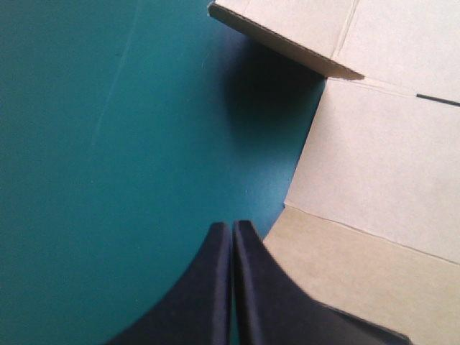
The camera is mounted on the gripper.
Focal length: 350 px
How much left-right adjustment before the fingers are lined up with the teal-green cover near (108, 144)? 3.4 inches to the left.
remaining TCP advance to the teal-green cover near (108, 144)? ~5.7 inches.
